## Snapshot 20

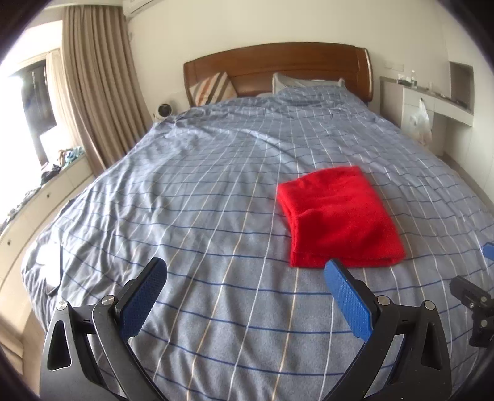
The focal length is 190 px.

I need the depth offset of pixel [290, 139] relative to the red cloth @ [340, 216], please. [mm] Approx. 397 mm
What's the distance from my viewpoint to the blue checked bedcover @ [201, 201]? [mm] Approx. 416 mm
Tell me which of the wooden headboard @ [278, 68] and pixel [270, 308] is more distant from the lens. The wooden headboard @ [278, 68]
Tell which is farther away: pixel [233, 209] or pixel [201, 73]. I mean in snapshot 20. Pixel [201, 73]
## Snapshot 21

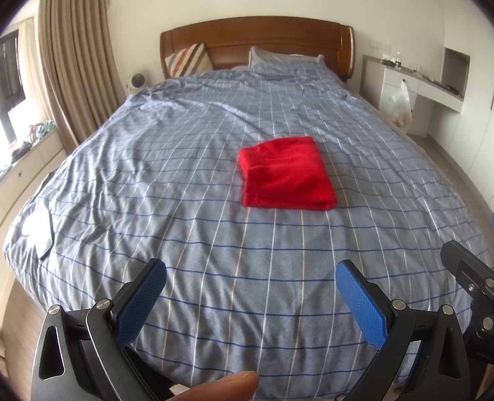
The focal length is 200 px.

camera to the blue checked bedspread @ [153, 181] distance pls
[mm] Approx. 468 mm
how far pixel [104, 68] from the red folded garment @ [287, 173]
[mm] Approx. 2488 mm
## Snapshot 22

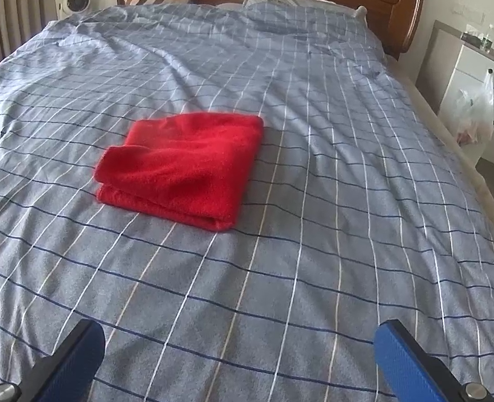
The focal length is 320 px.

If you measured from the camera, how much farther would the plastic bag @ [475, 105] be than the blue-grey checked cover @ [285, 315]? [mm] Approx. 1037 mm
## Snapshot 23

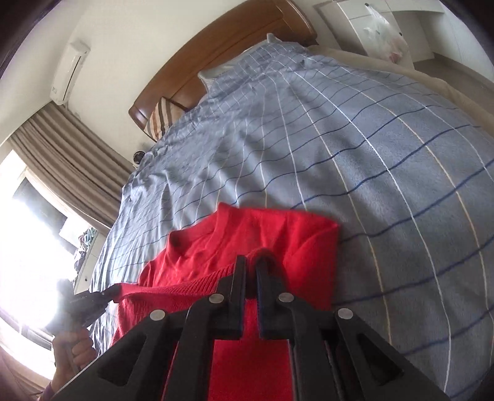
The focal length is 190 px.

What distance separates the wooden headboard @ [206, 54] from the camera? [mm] Approx. 1092 mm
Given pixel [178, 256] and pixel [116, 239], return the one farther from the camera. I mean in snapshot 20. Pixel [116, 239]
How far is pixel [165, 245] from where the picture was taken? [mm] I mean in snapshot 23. Approx. 357 mm
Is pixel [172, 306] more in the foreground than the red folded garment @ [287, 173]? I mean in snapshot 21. Yes
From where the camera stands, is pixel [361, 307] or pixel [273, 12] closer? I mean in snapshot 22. Pixel [361, 307]
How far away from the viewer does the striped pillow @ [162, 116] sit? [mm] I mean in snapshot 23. Approx. 1427 mm
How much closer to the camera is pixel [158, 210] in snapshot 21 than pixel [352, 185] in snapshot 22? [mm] 82 mm
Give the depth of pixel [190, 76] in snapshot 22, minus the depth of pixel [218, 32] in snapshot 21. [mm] -626 mm
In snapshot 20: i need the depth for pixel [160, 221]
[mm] Approx. 380 mm
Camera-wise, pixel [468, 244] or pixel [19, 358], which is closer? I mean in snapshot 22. Pixel [19, 358]
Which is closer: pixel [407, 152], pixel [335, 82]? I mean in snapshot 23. Pixel [407, 152]
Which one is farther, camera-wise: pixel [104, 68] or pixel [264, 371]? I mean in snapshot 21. Pixel [104, 68]
